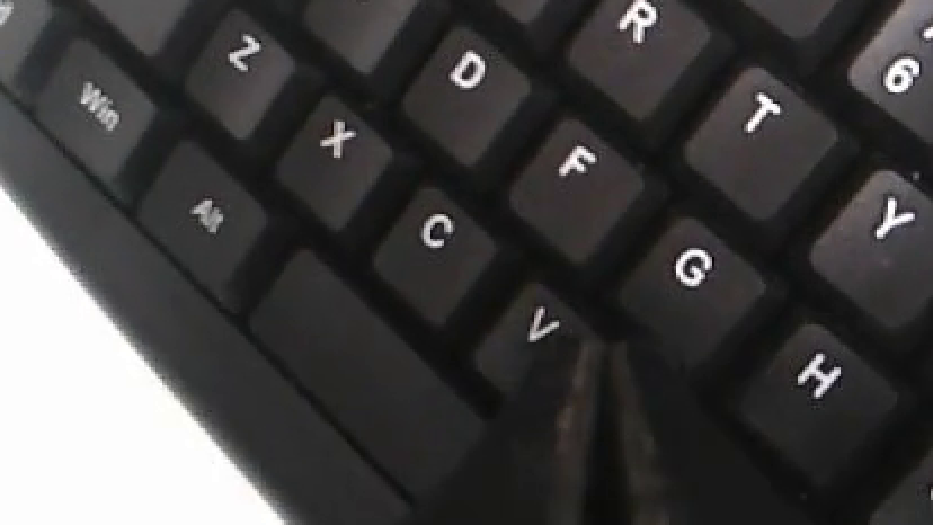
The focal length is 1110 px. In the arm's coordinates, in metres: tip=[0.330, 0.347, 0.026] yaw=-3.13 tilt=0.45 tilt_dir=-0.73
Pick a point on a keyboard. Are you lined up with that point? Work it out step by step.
Keyboard: pixel (636, 19)
Going straight down, the gripper lands at: (645, 434)
Error right in the picture ≈ -0.002 m
Error up in the picture ≈ 0.051 m
Picture right, in the arm's axes = (cos(yaw), sin(yaw)) = (cos(-3.13), sin(-3.13)) = (-1.000, -0.012)
Picture up, in the arm's axes = (-sin(yaw), cos(yaw)) = (0.012, -1.000)
Move = error right * picture right + error up * picture up = -0.002 * (-1.000, -0.012) + 0.051 * (0.012, -1.000) = (0.003, -0.051) m
New position = tip + move = (0.330, 0.347) + (0.003, -0.051) = (0.333, 0.296) m
Distance to move = sqrt(0.003^2 + (-0.051)^2) = 0.051 m
Lined up (within 0.02 m)? 0.051 >= 0.02, so no
